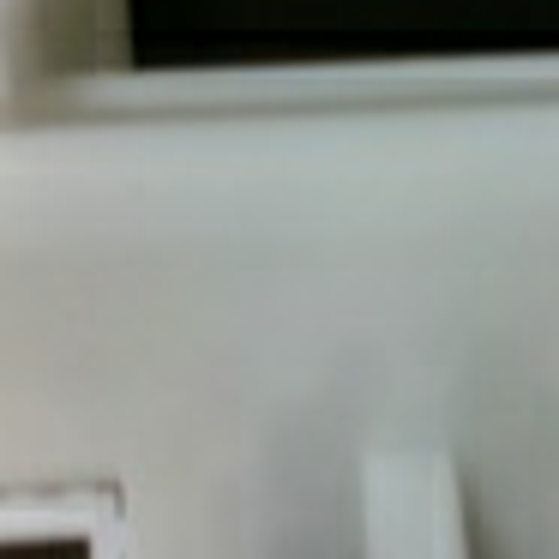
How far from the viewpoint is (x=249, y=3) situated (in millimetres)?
130

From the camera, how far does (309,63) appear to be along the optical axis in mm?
132

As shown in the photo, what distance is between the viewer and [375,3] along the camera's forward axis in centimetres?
13.0

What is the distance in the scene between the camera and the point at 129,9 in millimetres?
130
